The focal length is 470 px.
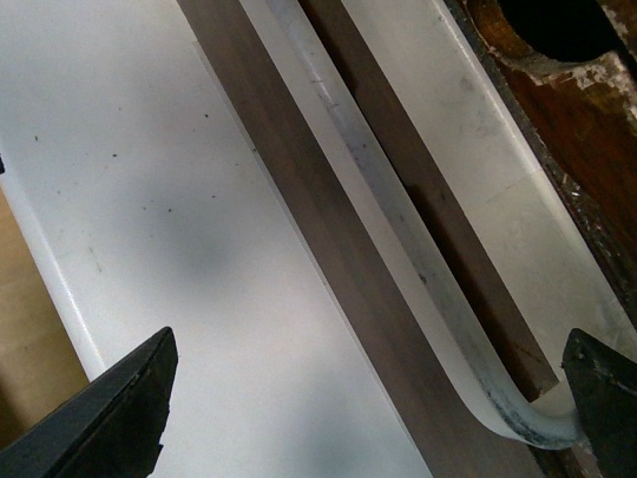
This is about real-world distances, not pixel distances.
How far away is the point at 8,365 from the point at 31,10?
2.723 feet

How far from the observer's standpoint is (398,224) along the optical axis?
10.4cm

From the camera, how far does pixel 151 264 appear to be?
24.7cm

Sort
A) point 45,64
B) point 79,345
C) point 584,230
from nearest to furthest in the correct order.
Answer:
point 584,230 → point 79,345 → point 45,64

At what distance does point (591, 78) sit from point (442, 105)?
0.096ft

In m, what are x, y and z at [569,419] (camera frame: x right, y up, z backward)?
(0.054, -0.039, -0.100)

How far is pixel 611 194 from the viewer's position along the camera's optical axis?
94 mm

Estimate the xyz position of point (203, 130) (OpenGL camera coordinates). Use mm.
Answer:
(-66, 63, -271)

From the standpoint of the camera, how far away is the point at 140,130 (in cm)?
26.2

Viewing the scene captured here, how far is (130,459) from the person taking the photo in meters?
0.081

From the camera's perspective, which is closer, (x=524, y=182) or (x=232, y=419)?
(x=524, y=182)

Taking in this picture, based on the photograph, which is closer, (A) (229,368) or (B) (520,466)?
(B) (520,466)

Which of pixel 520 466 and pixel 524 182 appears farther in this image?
pixel 520 466

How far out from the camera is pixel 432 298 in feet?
0.330

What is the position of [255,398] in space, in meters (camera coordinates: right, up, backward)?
(-0.033, -0.083, -0.245)

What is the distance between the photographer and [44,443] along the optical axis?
0.067m

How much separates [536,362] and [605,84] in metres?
0.060

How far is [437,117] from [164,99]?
0.207 metres

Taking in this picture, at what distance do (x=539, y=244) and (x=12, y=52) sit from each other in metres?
0.283

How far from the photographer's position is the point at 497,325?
0.109 meters

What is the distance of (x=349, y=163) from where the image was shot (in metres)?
0.106

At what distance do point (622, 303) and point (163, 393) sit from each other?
9.9 centimetres

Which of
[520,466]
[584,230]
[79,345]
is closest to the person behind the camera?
[584,230]
